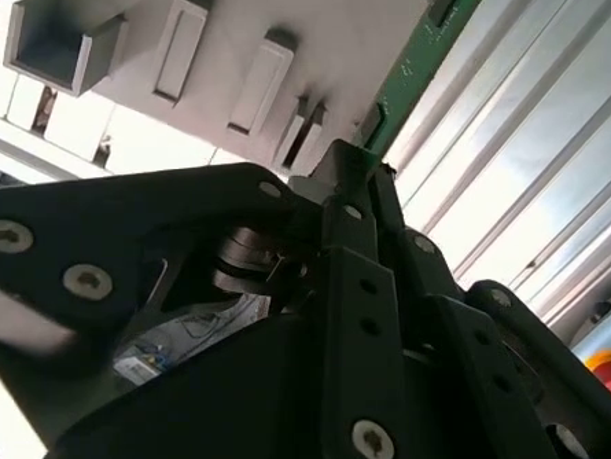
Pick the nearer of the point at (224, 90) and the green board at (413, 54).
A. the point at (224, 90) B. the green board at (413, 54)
B
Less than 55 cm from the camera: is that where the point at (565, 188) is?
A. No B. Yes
B
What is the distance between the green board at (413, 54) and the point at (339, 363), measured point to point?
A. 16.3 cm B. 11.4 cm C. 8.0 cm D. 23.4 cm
B
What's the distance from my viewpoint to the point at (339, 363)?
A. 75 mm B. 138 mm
A
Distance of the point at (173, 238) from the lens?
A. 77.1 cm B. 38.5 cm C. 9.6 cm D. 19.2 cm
C
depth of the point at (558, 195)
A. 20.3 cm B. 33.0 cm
B
